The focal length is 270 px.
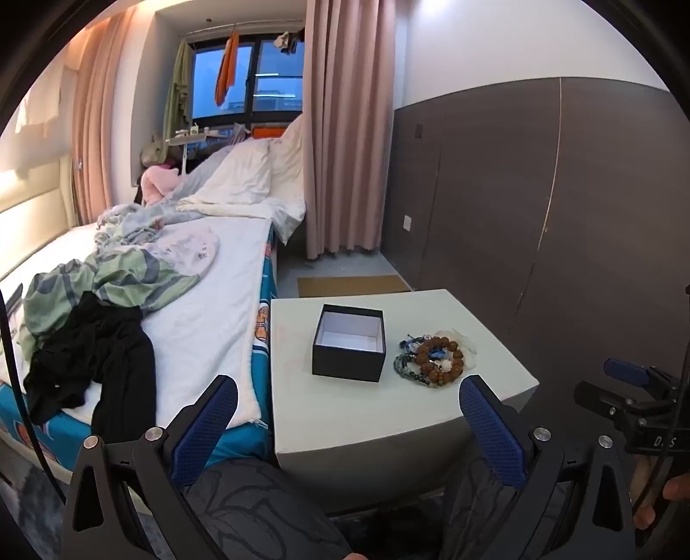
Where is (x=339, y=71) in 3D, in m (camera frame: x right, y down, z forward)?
(-0.049, -1.529, 1.287)

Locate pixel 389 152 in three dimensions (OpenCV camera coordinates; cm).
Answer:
(31.8, -110.5, 176.2)

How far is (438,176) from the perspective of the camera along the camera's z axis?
48.95 inches

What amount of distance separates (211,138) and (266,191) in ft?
3.394

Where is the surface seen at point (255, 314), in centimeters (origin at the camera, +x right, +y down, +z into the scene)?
(-18.5, 3.1, 51.5)

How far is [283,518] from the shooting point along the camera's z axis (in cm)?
18.8

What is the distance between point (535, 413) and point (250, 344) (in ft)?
2.987

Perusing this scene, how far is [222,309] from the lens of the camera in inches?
20.17

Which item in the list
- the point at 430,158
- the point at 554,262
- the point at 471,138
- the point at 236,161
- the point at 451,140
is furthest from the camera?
the point at 236,161

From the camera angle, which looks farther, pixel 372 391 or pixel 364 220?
pixel 364 220

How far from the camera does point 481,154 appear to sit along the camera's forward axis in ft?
2.925

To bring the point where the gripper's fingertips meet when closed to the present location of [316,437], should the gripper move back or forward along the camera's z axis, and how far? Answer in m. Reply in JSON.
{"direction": "forward", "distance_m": 0.161}

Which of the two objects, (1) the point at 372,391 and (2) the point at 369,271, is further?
(2) the point at 369,271

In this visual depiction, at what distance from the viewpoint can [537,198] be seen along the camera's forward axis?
0.664 meters

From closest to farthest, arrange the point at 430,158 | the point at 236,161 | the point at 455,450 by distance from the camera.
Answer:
the point at 455,450 < the point at 430,158 < the point at 236,161

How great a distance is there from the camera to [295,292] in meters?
1.516

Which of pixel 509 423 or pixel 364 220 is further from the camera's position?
pixel 364 220

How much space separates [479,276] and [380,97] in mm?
1426

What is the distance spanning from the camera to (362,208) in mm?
1887

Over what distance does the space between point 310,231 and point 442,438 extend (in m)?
1.546

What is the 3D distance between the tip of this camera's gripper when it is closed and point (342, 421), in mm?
224

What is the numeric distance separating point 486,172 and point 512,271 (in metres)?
0.427

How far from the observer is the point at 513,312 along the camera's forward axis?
32.63 inches

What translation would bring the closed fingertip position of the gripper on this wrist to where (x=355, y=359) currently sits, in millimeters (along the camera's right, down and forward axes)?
(13, 49, 238)

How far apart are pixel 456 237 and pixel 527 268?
45.4 cm

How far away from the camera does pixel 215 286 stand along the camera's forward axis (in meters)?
0.597

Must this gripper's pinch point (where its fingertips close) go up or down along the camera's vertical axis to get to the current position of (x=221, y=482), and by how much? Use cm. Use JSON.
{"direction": "down", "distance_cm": 16.2}
